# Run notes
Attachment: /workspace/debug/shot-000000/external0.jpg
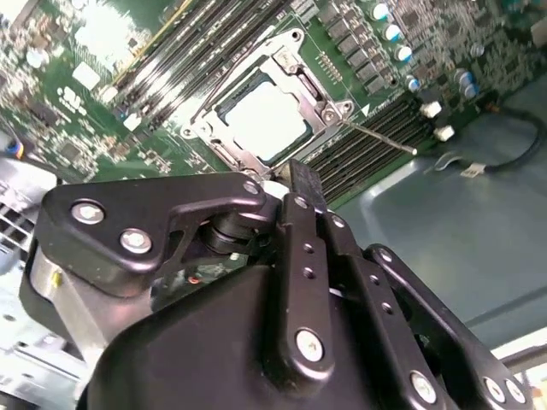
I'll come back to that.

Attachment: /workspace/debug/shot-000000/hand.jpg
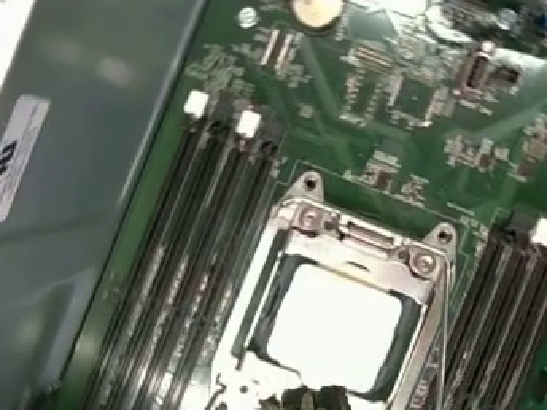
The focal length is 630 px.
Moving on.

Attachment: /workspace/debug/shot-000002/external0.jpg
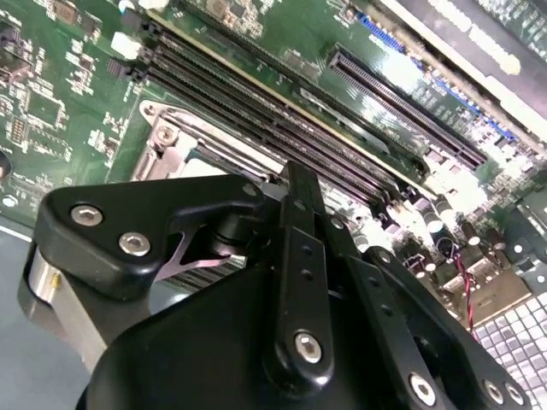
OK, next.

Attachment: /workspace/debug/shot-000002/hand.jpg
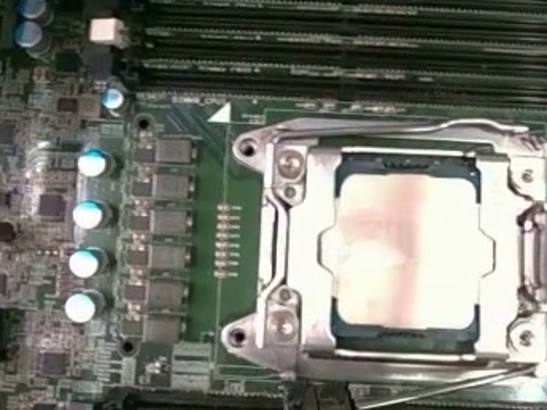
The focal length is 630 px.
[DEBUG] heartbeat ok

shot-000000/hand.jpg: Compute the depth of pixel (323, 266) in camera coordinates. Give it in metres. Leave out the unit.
0.241
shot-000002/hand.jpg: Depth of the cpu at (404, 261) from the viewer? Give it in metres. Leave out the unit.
0.180
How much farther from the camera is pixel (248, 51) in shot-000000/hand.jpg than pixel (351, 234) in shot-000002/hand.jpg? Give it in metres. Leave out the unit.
0.064
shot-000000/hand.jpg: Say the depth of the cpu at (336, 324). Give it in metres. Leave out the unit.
0.240
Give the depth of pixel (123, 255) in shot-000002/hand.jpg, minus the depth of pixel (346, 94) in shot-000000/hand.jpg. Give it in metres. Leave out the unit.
-0.056
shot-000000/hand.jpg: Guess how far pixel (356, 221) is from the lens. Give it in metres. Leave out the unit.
0.241
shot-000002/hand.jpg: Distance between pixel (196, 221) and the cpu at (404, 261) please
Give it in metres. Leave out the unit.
0.062
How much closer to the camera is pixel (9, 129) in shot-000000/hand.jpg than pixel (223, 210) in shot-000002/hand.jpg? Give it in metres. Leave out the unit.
0.058
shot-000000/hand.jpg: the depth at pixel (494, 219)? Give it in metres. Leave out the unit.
0.244
